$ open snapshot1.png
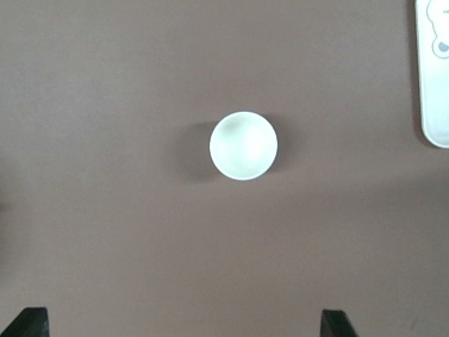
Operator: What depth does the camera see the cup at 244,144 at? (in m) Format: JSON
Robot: {"result_m": 0.559}
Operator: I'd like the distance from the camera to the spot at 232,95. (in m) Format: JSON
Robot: {"result_m": 0.601}
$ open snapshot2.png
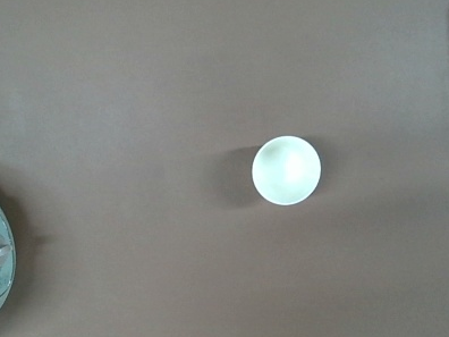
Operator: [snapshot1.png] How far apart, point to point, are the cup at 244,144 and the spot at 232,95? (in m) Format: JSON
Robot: {"result_m": 0.079}
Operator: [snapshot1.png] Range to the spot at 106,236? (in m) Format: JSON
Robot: {"result_m": 0.614}
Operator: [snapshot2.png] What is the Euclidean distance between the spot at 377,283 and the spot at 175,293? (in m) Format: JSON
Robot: {"result_m": 0.275}
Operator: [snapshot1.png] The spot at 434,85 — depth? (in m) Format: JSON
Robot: {"result_m": 0.609}
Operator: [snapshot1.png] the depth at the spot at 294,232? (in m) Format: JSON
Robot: {"result_m": 0.627}
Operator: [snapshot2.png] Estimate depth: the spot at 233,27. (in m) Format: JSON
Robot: {"result_m": 0.568}
